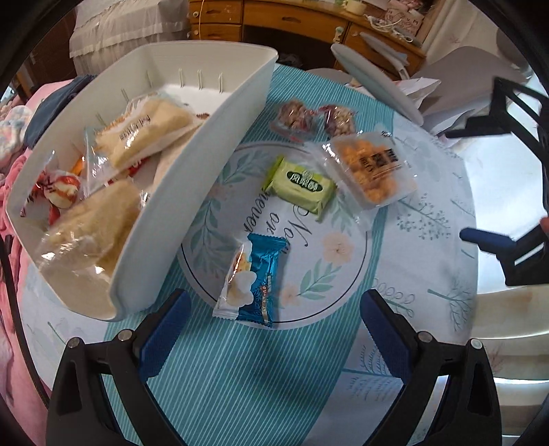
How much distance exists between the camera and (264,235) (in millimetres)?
188

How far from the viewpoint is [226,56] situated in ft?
0.663

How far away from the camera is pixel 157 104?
0.190 m

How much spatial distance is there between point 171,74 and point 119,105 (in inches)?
3.89

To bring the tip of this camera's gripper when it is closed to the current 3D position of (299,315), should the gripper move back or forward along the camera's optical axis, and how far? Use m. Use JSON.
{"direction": "forward", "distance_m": 0.050}

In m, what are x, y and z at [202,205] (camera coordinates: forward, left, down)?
(0.203, 0.071, -0.027)

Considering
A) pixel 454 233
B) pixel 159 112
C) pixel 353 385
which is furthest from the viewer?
pixel 454 233

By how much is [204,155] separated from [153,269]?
0.096 meters

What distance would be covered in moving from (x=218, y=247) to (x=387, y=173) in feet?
0.614

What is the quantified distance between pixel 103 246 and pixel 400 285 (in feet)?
0.894

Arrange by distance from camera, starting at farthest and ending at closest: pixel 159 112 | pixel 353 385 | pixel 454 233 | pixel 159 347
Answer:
pixel 454 233
pixel 159 112
pixel 353 385
pixel 159 347

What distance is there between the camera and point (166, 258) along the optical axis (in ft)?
0.520

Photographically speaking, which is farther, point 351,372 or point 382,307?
point 351,372

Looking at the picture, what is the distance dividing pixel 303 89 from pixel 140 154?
0.873 feet

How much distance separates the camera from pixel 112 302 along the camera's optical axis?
0.091 metres

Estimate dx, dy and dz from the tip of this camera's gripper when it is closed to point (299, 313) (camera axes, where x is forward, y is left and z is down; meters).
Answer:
(0.051, -0.024, 0.038)

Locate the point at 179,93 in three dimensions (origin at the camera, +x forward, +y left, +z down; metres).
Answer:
(0.256, 0.147, -0.218)

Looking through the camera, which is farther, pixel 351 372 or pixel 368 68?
pixel 368 68

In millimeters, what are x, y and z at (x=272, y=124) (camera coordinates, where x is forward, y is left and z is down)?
(226, 1, -127)

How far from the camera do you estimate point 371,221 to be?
0.193m

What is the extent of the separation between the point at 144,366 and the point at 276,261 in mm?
137

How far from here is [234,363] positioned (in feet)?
0.524

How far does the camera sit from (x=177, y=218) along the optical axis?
0.153 m

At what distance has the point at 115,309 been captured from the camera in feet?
0.317

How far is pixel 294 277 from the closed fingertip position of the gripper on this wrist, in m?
0.064

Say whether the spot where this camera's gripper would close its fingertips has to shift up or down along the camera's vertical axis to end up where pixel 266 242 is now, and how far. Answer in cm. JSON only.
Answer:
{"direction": "up", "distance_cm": 2.6}

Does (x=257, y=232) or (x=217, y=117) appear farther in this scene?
(x=257, y=232)
